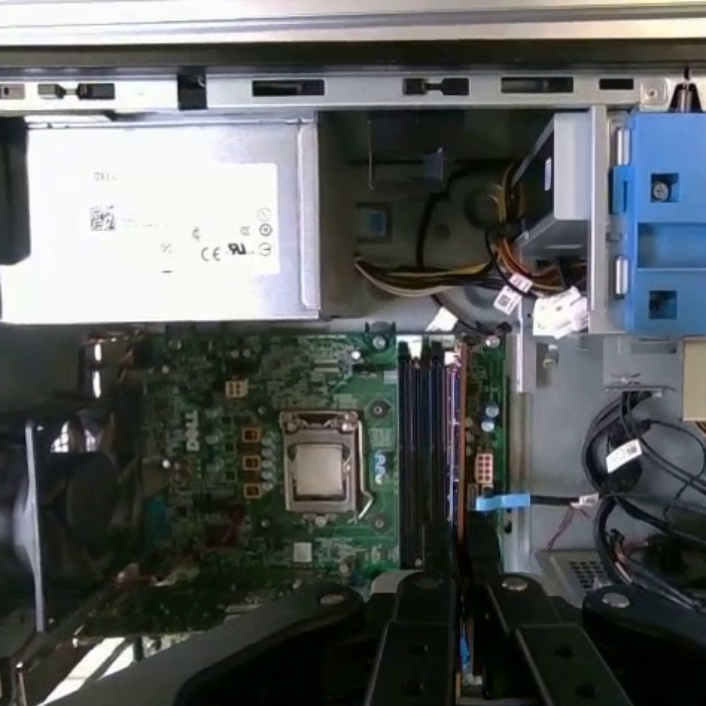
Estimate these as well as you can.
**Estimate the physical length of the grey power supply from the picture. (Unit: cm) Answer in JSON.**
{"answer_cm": 10.7}

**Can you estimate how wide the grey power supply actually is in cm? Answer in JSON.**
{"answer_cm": 7.5}

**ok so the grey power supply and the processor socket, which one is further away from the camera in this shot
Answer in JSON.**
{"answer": "processor socket"}

